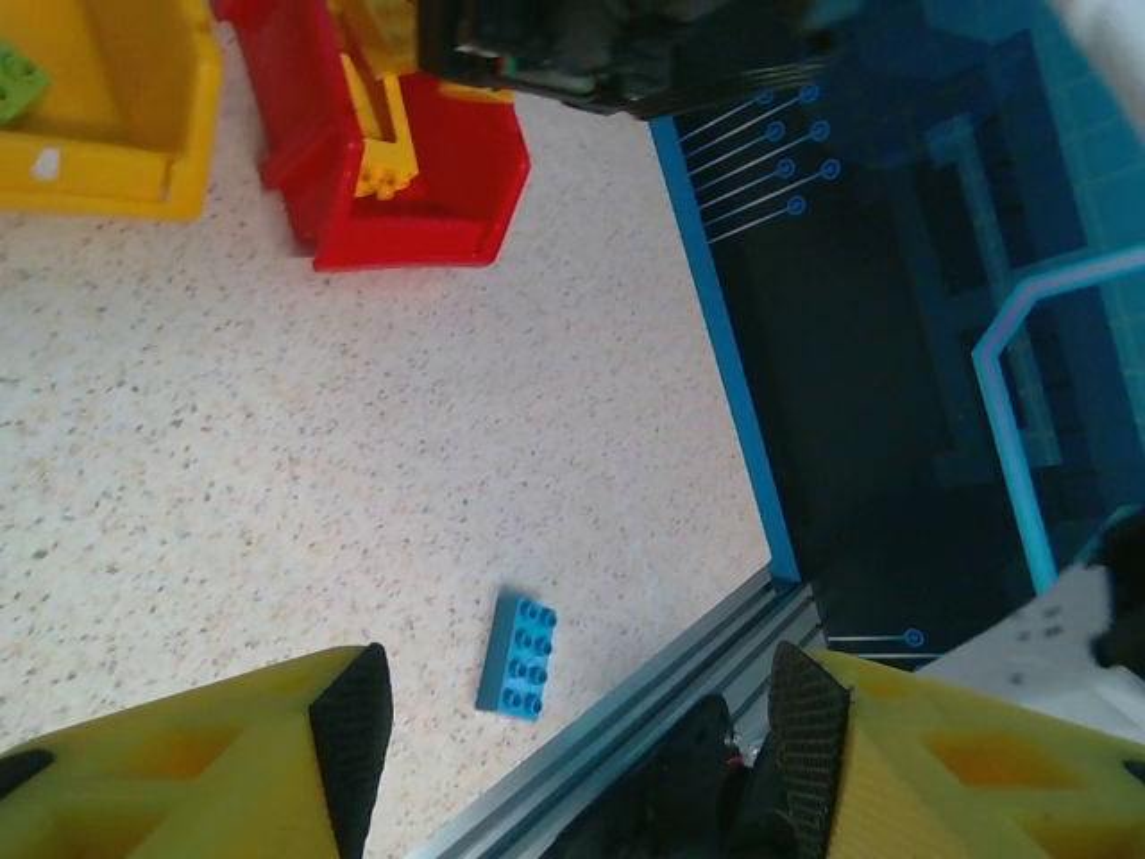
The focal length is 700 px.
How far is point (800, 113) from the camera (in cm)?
64.4
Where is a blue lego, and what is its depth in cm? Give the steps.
Position in the image: (514, 675)
Edge pixels: (507, 715), (531, 599)
Size in the image = sqrt((531 - 507)**2 + (715 - 599)**2) = 118 px
Actual size ~ 6.3 cm
Depth = focal length * actual size / size in the image = 700 * 6.3 / 118 = 37.4 cm
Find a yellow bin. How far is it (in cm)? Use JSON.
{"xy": [68, 160], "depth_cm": 25.2}
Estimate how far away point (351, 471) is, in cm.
35.7
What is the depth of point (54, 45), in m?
0.292
